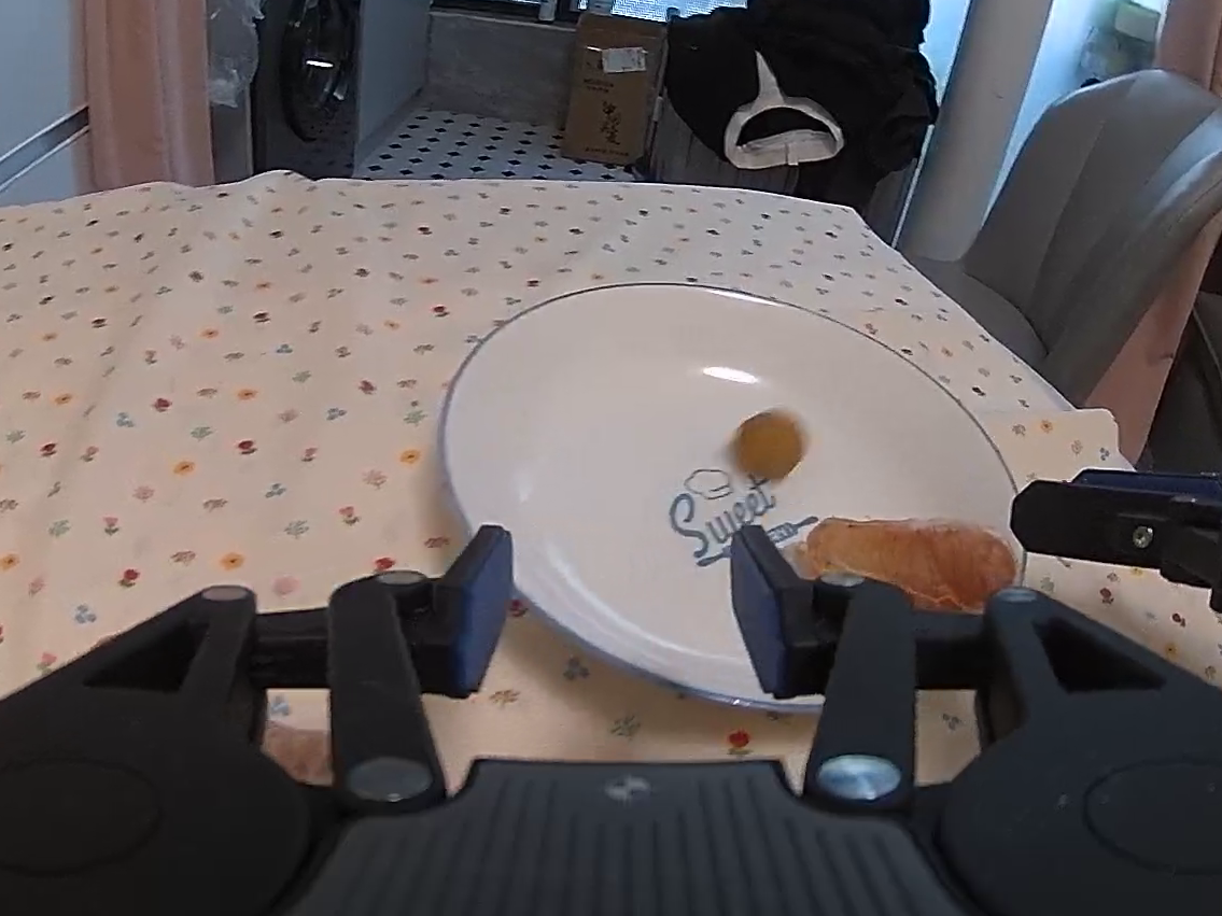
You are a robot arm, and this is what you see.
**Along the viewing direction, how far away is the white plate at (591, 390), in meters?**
It's about 0.31 m away.

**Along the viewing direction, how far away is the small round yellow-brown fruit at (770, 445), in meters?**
It's about 0.30 m away.

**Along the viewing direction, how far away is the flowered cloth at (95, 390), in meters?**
It's about 0.28 m away.

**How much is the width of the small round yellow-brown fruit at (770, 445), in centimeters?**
roughly 3 cm

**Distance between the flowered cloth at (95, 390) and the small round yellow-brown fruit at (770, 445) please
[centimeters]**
Around 28 cm, point to point.

